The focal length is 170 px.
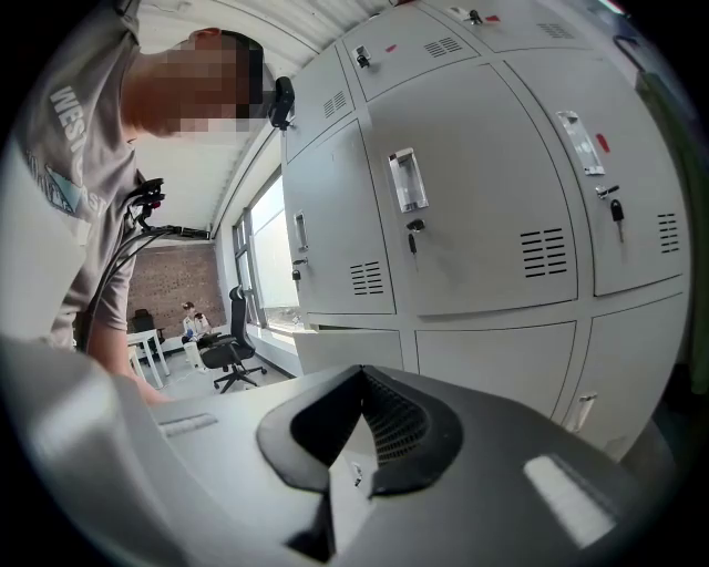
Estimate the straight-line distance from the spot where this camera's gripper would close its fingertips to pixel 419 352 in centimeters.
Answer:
22.2

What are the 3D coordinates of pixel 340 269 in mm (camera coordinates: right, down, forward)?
(-31, -26, 356)

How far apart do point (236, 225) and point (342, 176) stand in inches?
163.32

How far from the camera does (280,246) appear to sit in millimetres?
2099

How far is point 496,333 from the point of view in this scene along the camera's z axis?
7.75 inches

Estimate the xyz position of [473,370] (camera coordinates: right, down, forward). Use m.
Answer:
(0.193, 0.145, 0.221)

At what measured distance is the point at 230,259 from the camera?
3.295 m

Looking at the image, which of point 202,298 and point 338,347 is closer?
point 338,347

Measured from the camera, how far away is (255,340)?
2.358m

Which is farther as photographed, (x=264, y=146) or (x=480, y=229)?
(x=264, y=146)

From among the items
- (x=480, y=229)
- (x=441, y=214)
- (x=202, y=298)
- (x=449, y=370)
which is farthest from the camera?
(x=202, y=298)

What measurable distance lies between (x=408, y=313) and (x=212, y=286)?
534.4 centimetres

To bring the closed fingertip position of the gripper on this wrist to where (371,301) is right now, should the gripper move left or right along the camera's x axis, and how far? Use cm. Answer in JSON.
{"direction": "right", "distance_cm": 3.9}

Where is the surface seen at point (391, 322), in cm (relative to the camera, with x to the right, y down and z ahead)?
(6.8, 7.7, 30.2)

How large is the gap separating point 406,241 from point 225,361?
82.66 inches

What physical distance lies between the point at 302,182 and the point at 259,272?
2.770 metres

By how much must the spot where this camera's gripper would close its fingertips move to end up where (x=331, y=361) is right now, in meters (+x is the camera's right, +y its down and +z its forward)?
(-0.054, 0.156, 0.303)

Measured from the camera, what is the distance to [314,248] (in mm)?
397

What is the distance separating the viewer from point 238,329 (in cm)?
169.4

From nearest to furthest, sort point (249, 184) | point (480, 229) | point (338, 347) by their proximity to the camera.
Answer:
point (480, 229), point (338, 347), point (249, 184)

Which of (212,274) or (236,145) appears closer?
(236,145)

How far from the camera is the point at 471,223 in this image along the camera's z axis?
0.200m

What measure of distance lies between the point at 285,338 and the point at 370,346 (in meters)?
2.210

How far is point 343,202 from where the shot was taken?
0.326 meters

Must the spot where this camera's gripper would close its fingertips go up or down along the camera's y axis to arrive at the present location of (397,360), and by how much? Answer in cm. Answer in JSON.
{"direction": "down", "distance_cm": 10.1}

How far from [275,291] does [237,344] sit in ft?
3.156

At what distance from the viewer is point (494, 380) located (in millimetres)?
200
